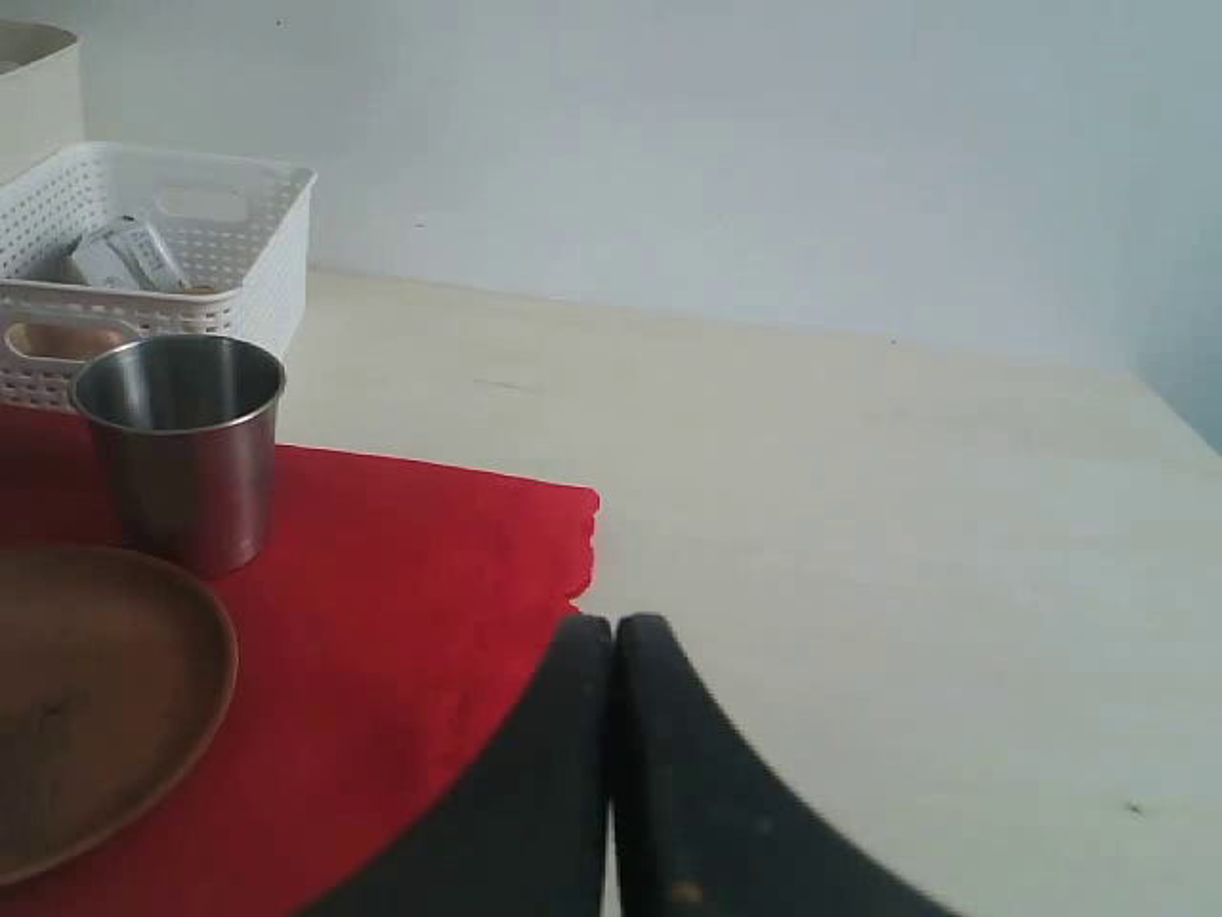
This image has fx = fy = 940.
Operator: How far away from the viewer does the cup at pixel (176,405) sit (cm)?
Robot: That's 40.9cm.
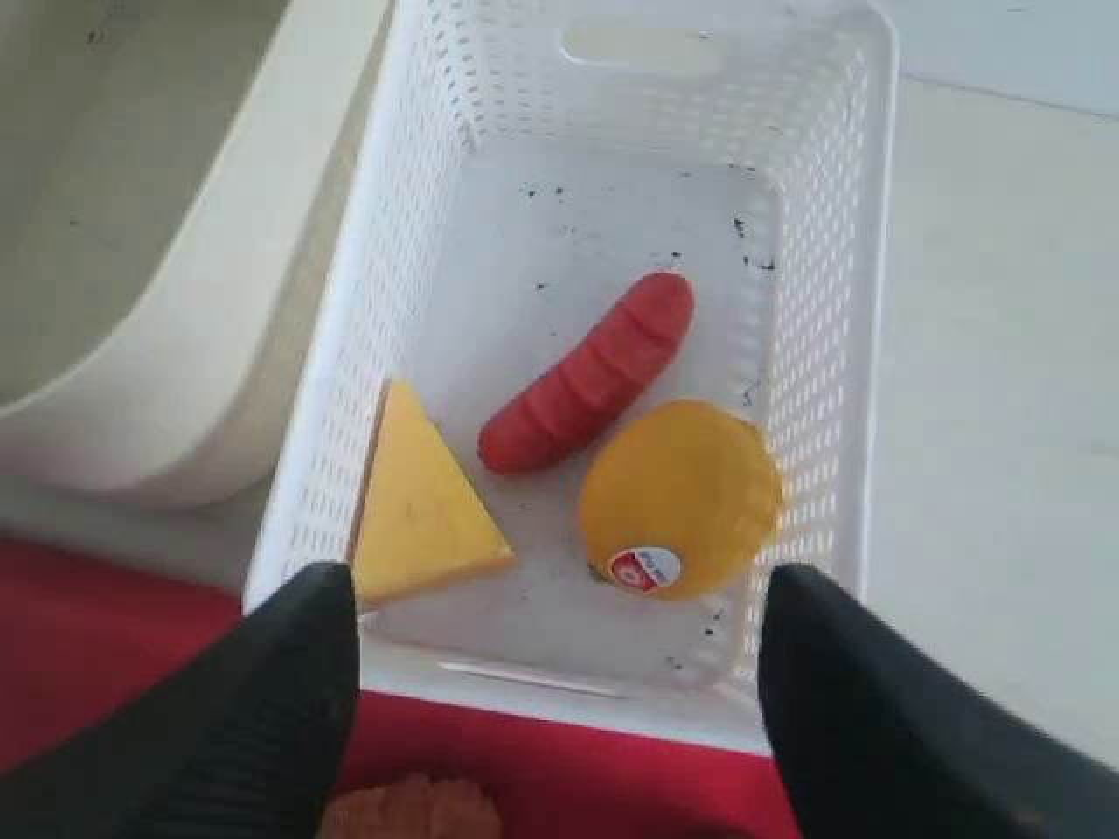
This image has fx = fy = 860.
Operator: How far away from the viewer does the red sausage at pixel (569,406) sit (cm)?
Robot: That's 28.2cm.
